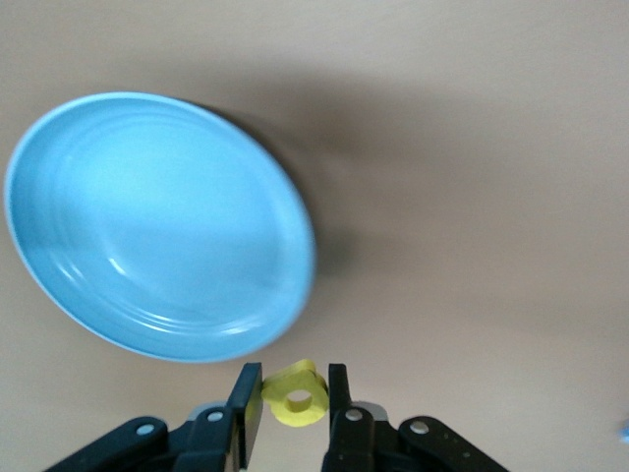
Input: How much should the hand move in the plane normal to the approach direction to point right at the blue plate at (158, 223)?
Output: Left by 9.9 centimetres; up by 6.5 centimetres.
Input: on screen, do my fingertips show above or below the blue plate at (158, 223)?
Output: Below.
